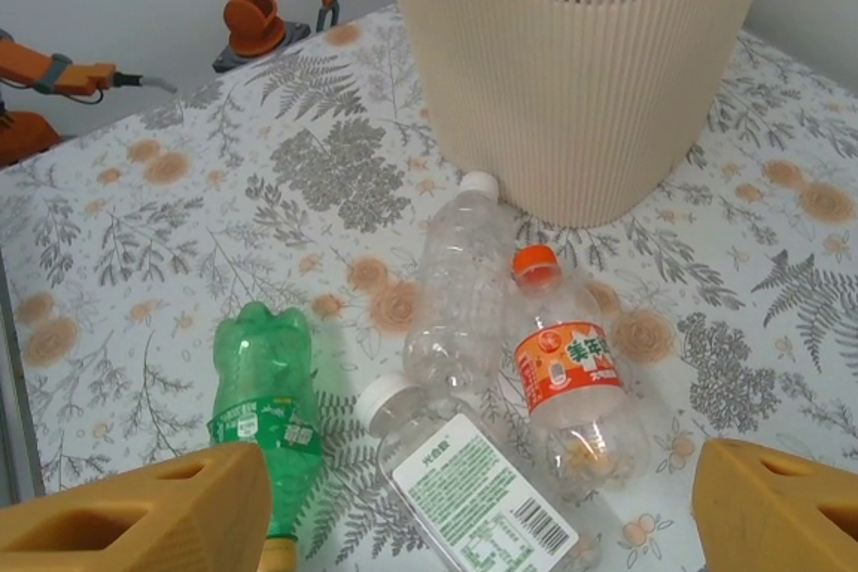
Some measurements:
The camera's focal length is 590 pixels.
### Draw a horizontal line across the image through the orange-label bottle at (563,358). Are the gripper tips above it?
No

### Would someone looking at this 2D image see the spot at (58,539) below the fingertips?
Yes

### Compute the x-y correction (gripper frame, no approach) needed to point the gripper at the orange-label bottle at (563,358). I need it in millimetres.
Right: 48 mm, down: 128 mm

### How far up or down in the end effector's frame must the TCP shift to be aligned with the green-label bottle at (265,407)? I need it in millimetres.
Down: 151 mm

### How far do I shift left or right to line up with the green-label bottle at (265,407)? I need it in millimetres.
Left: 121 mm

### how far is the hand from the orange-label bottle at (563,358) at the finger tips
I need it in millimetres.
~246 mm

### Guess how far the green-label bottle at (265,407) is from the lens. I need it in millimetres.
~330 mm

